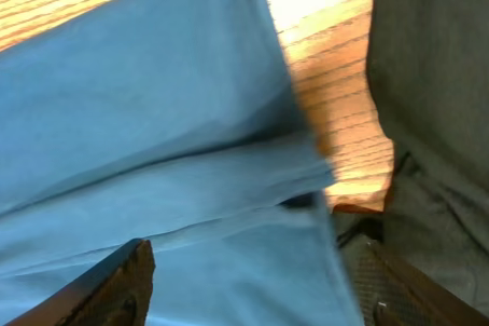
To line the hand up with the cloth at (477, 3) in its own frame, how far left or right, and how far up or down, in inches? right 4.5 inches, up 2.2 inches
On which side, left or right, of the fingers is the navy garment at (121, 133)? left
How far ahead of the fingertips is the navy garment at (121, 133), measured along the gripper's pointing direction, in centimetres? 14.4 centimetres
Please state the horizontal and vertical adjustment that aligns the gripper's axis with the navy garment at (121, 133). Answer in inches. left 3.6 inches, down 1.2 inches
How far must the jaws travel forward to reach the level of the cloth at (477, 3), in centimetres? 11.7 centimetres
